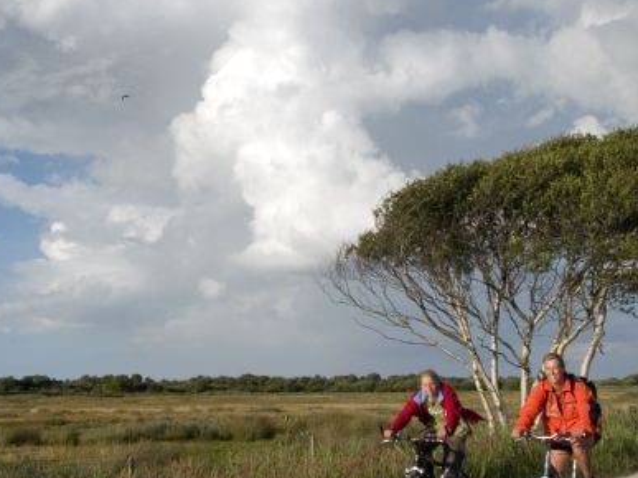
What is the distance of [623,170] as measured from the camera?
2514 cm

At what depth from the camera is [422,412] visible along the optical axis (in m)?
10.2

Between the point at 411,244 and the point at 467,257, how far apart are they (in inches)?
68.6

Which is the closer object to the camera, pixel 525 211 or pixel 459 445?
pixel 459 445

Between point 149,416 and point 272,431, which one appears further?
point 149,416

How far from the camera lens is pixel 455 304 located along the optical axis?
93.6 feet

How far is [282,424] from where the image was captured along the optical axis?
175ft

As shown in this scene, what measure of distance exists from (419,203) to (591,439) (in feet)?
61.9

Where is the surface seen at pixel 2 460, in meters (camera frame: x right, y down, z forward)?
(-12.37, 8.66, 37.04)

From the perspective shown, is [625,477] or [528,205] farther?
[528,205]

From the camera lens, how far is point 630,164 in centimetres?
2583

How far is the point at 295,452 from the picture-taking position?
48.6ft

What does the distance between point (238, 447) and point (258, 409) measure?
107 feet

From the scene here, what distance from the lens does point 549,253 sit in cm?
2596

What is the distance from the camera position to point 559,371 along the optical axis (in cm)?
937

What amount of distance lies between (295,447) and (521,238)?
13395 mm

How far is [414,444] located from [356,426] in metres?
38.0

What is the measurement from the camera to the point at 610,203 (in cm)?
2483

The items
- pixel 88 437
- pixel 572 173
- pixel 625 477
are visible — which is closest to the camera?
pixel 625 477

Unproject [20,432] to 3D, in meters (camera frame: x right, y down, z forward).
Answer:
(-15.32, 9.94, 48.63)

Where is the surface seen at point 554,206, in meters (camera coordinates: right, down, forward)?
(6.51, -0.89, 26.19)

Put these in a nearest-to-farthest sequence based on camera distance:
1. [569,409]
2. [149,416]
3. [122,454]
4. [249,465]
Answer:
1. [569,409]
2. [249,465]
3. [122,454]
4. [149,416]

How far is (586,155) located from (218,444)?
1050 inches
